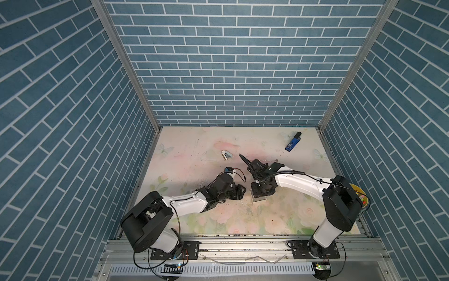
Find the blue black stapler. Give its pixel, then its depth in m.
(291, 145), 1.102 m
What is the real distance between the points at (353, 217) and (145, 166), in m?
1.08
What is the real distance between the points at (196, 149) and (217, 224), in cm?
48.4
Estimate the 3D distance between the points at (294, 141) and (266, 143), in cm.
17.6
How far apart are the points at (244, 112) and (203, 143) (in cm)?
34.9
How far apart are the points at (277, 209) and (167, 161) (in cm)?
69.4
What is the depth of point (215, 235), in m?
0.82
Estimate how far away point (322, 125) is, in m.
1.24
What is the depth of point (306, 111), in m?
1.17
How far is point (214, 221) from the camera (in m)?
0.84
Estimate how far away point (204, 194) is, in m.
0.65
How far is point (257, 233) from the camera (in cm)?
80.7
